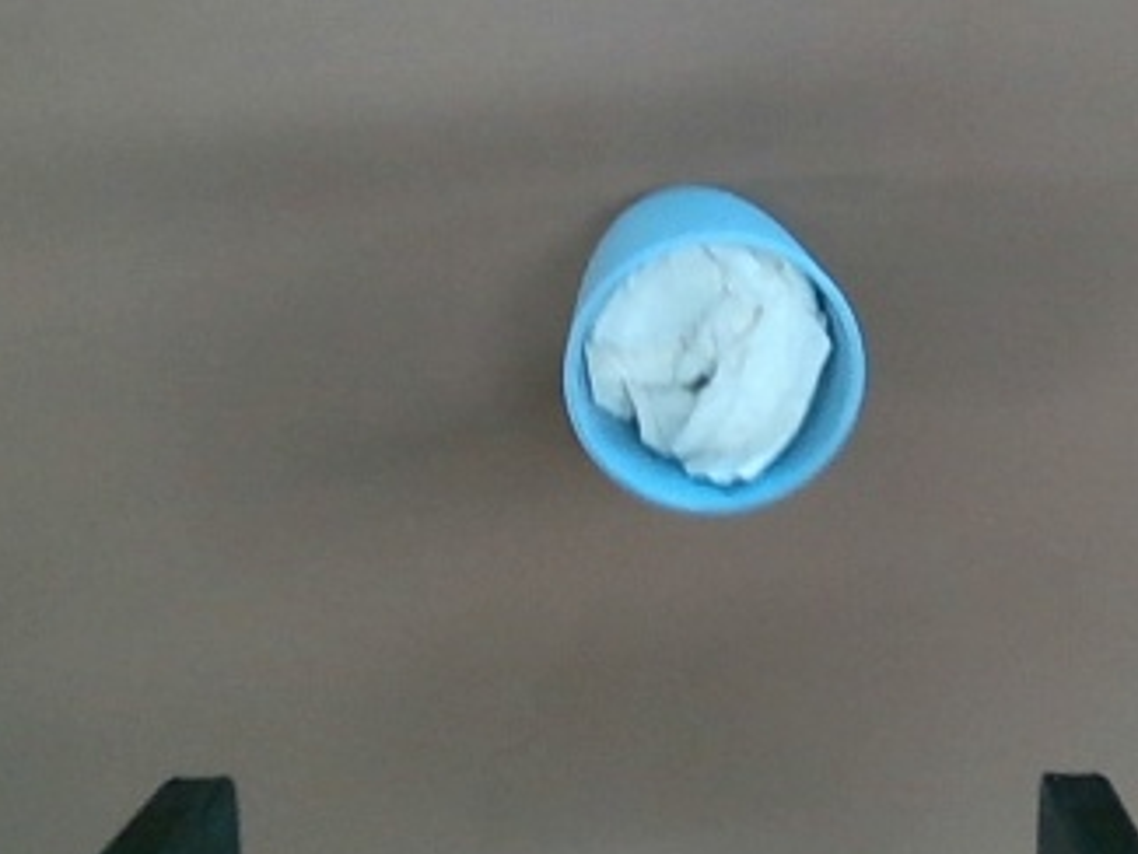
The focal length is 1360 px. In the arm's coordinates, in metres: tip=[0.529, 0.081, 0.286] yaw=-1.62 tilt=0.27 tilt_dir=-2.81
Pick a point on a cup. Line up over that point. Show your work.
Cup: pixel (691, 215)
Where the gripper would land: (609, 273)
Offset right in the picture ≈ 0.024 m
Offset up in the picture ≈ 0.008 m
Picture right, in the arm's axes = (cos(yaw), sin(yaw)) = (cos(-1.62), sin(-1.62)) = (-0.049, -0.999)
Picture up, in the arm's axes = (-sin(yaw), cos(yaw)) = (0.999, -0.049)
Move = offset right × picture right + offset up × picture up = 0.024 × (-0.049, -0.999) + 0.008 × (0.999, -0.049) = (0.007, -0.024) m
New position = tip + move = (0.529, 0.081) + (0.007, -0.024) = (0.536, 0.057) m
Length of the move = √(0.007² + (-0.024)²) = 0.025 m
Lined up before the move (within 0.02 m)? 0.025 ≥ 0.02, so no
